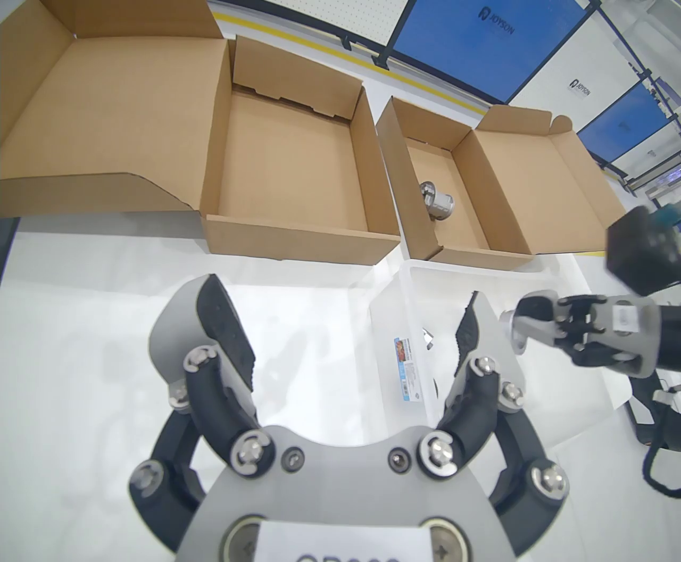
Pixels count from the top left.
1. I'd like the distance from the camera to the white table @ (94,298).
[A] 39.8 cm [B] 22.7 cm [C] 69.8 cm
B
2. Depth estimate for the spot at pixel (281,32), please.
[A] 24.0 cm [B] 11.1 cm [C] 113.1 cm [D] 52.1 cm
C
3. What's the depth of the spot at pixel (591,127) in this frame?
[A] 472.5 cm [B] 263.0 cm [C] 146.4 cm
B
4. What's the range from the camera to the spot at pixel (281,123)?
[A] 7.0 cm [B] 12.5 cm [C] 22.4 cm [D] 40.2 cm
D
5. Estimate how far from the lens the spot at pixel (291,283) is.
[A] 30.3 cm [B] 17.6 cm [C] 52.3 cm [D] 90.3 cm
A
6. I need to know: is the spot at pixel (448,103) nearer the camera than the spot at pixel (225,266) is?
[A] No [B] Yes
A
